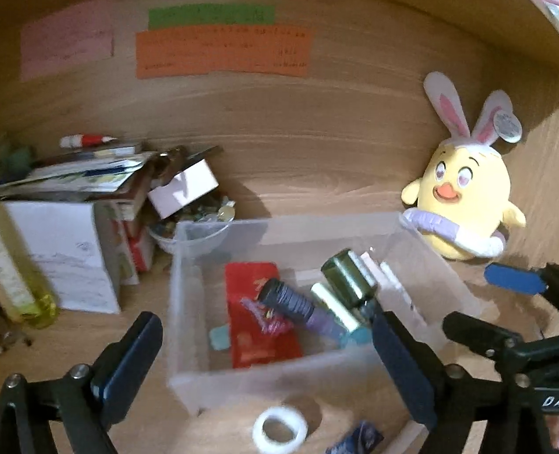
### Say the depth of the spot at (300, 22). A rough figure will do. Don't use digits.
twenty-six centimetres

### In this image, which is closer: the spot at (383, 372) or the spot at (221, 81)?
the spot at (383, 372)

### Work out how far the spot at (455, 347) is from the camera's viewpoint. A rough figure will do. Don't use digits.
twenty-four centimetres

### What's the depth of the spot at (482, 130) in this frame? A rough figure will do. Don't use digits.
thirty-one centimetres

